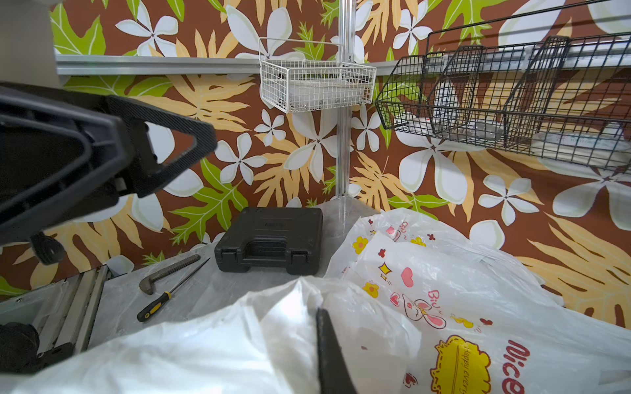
- Is the pixel column number of the plastic bag @ (504, 342) lower than that of the image's centre column?
- No.
- Is the pixel column number of the plastic bag @ (504, 342) lower than that of the image's centre column?
- No.
